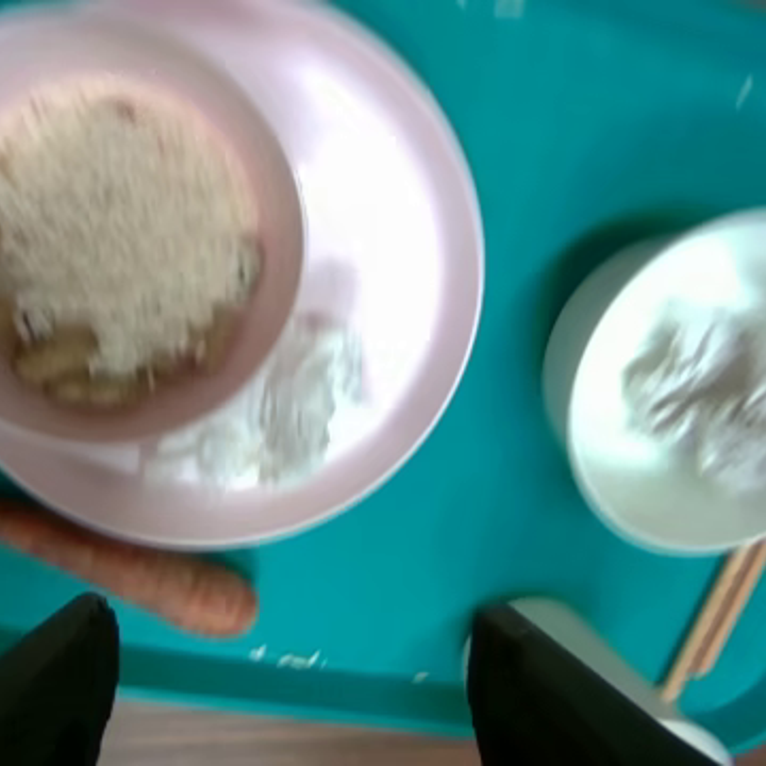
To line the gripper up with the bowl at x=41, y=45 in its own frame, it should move 6.9 centimetres left and 7.3 centimetres up.
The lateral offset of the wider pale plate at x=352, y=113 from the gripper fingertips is 1.9 centimetres right.
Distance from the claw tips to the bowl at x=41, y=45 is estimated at 17.3 centimetres.
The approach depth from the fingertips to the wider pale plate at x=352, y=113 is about 16.5 centimetres.
